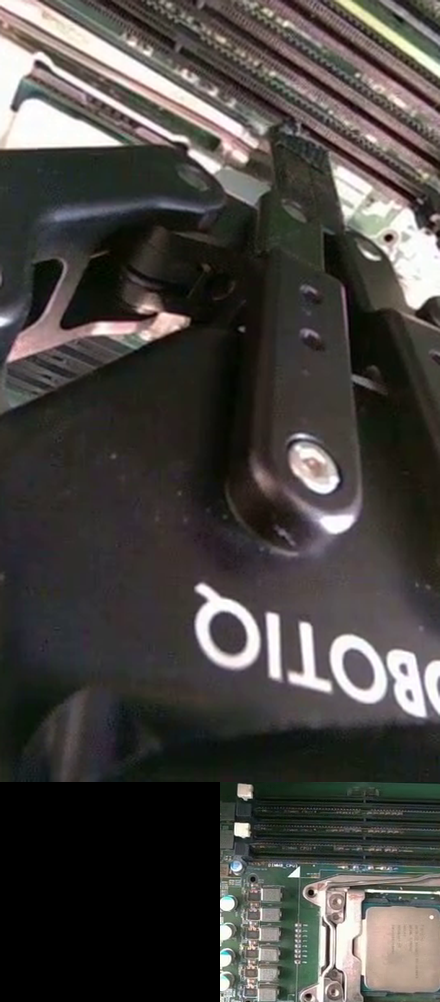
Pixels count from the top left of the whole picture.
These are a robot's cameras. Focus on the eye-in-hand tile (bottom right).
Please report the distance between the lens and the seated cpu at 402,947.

177 millimetres

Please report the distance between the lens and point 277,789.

182 millimetres

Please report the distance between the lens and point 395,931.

177 millimetres

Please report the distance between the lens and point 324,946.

177 millimetres

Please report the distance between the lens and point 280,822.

180 millimetres

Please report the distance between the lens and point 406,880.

183 millimetres

